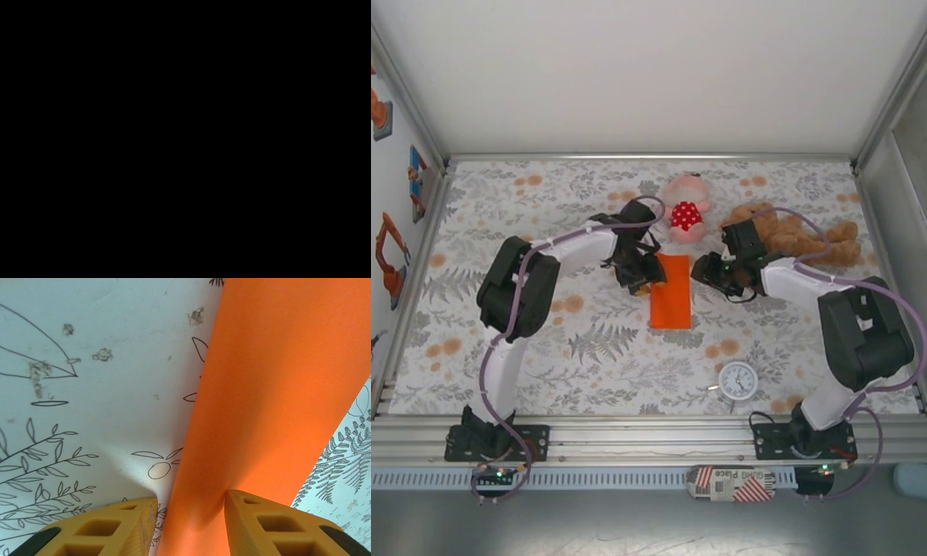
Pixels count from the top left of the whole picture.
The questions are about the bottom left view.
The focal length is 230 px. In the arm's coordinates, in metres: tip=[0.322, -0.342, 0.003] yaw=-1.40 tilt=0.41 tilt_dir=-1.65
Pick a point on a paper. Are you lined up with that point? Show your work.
Paper: pixel (278, 394)
Where the gripper would land: (187, 502)
Gap right in the image ≈ 0.034 m
Gap up in the image ≈ 0.043 m
Image right, in the arm's axes = (cos(yaw), sin(yaw)) = (cos(-1.40), sin(-1.40)) = (0.170, -0.985)
Image up, in the arm's axes = (-sin(yaw), cos(yaw)) = (0.985, 0.170)
Move = gap right × image right + gap up × image up = 0.034 × (0.170, -0.985) + 0.043 × (0.985, 0.170) = (0.048, -0.026) m
Goal = tip + move = (0.322, -0.342) + (0.048, -0.026) = (0.370, -0.368) m
Distance to move = √(0.048² + (-0.026)²) = 0.055 m
Lined up (within 0.02 m)? 0.055 ≥ 0.02, so no
